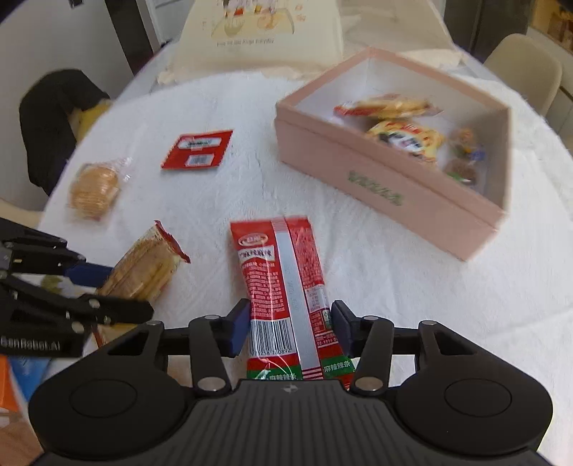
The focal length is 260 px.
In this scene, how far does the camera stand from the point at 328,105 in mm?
267

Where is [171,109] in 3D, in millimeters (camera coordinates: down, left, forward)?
(-201, 178, 340)

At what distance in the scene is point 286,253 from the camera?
0.171m

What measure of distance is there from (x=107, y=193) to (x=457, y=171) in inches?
14.28

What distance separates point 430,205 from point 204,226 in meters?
0.187

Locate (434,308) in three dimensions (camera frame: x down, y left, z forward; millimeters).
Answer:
(49, -108, 175)

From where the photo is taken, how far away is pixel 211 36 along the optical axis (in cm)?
37.0

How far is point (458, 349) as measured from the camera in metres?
0.069

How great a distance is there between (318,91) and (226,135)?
0.116m

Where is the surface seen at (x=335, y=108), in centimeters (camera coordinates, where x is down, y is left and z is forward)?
(-15.5, -5.3, 27.9)

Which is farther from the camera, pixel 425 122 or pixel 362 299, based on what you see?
pixel 425 122

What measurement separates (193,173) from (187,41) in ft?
1.185

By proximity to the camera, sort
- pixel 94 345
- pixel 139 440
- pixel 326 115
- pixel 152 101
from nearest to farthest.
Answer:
pixel 139 440 → pixel 94 345 → pixel 326 115 → pixel 152 101

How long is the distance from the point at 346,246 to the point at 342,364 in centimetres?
9.9

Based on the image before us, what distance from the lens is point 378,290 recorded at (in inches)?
7.36

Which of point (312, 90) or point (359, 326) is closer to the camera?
point (359, 326)

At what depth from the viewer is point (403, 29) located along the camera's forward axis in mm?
534

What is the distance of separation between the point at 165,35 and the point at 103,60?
1.146 m

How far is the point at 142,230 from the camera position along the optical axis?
9.13 inches

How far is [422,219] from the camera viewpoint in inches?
7.55

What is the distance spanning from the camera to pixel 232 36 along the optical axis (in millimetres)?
359

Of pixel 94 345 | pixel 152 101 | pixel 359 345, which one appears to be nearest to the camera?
pixel 359 345

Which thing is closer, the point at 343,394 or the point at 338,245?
the point at 343,394
